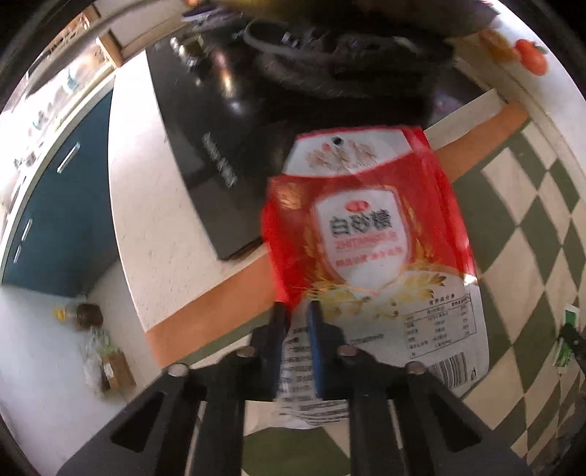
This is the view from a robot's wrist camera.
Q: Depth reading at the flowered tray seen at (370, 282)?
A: Not in view.
Q: Could you estimate how far the pale counter seen at (139, 204) is from the camera?
A: 7 in.
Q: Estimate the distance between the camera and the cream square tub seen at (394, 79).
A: Not in this picture.
Q: Is the spot at (340, 300) nearer to the point the photo was taken from than the black cooktop seen at (205, 139)?
A: Yes.
